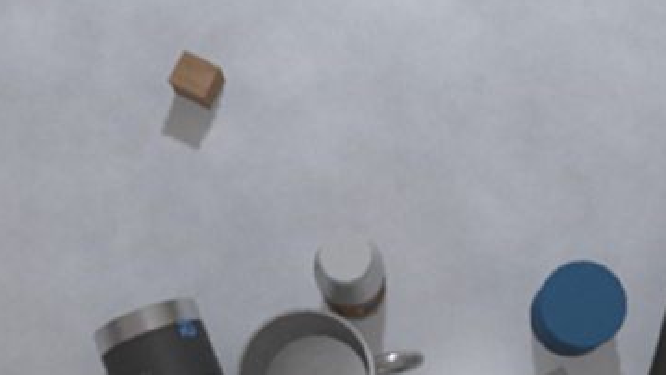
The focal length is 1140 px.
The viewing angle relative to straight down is 15°.
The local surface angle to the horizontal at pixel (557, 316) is 0°.
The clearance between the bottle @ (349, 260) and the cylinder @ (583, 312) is 10 cm.
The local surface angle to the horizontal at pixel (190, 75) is 0°.
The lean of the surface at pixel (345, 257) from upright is 90°.
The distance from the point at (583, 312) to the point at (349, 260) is 16 cm.
